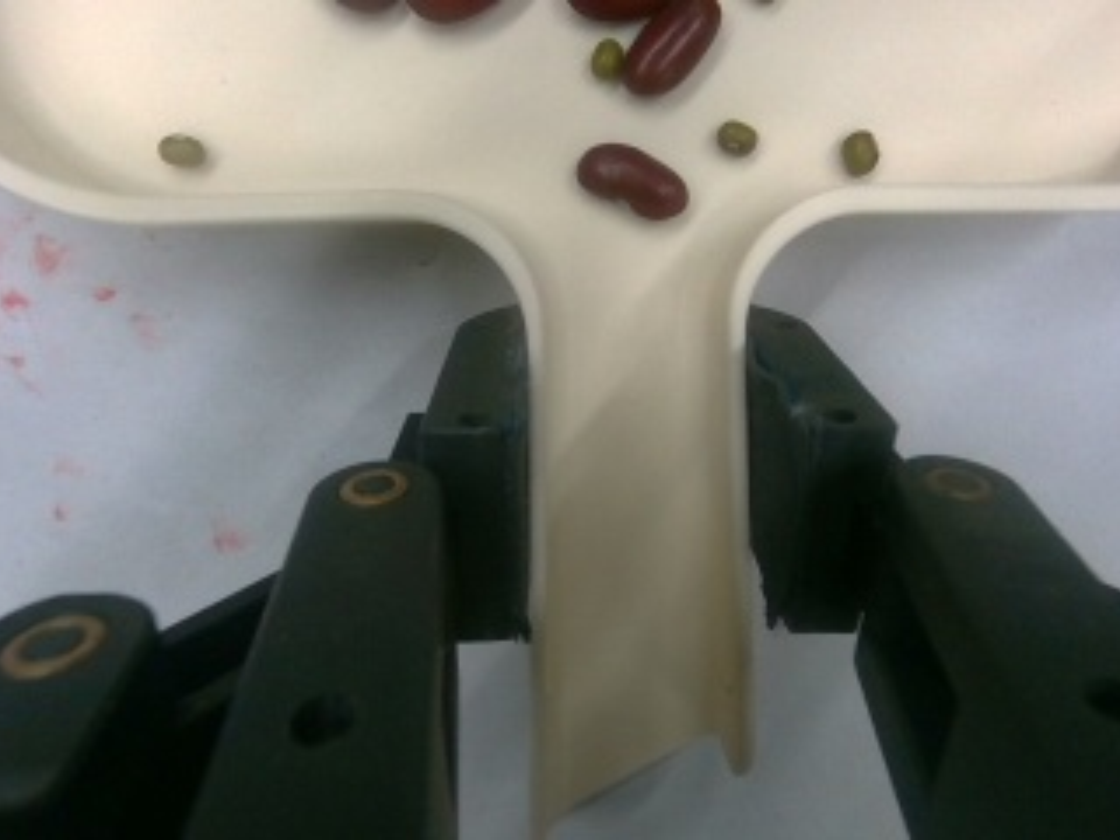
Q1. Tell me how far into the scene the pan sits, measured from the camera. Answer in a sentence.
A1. The photo places the pan at a depth of 0.097 m.

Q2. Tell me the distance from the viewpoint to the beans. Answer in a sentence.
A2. The beans have a depth from the camera of 0.093 m.

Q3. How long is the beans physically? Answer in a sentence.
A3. Based on the photo, the length of the beans is estimated at 0.014 m.

